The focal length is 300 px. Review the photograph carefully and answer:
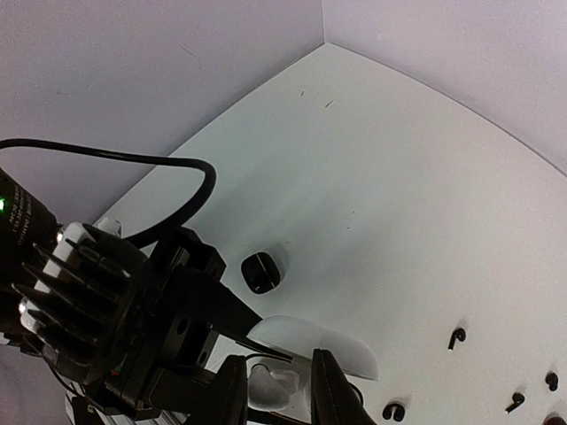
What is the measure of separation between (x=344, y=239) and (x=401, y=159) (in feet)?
0.57

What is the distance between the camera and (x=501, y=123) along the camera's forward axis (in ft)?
1.58

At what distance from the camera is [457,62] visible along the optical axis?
0.47 metres

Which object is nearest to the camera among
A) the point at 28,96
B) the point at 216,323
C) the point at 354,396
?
the point at 354,396

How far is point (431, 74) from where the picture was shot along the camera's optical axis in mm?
540

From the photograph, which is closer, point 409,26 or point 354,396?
point 354,396

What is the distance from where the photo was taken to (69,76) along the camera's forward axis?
1.102 feet

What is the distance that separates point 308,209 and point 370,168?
123mm

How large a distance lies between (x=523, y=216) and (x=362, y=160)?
290mm

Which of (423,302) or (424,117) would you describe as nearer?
(423,302)

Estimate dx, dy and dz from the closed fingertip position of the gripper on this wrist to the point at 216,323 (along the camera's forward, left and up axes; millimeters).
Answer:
(31, 25, 4)

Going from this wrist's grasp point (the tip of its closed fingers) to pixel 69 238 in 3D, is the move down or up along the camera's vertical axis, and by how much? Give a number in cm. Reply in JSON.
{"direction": "up", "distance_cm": 4.6}

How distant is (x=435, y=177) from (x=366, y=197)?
0.12m

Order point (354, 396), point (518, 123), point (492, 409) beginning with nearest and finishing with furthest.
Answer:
point (354, 396)
point (492, 409)
point (518, 123)

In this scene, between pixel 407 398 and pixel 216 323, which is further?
pixel 407 398

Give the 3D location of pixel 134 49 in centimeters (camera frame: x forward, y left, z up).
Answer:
(38.7, 22.0, 25.2)

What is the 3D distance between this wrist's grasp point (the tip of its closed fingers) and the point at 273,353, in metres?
0.02

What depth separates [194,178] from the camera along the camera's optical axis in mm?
508

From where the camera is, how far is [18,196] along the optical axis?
0.11 m

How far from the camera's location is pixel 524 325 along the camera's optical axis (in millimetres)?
307

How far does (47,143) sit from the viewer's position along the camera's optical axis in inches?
14.23

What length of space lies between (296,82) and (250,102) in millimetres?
107

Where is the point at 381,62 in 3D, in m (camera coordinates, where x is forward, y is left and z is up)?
(0.615, -0.239, 0.347)

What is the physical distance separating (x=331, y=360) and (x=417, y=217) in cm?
38.4

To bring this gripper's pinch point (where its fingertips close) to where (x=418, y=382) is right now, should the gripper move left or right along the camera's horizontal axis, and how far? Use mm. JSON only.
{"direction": "right", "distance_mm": 174}

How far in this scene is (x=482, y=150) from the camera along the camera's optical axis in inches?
17.81

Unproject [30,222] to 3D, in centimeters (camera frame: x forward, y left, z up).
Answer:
(11.9, 12.4, -0.5)
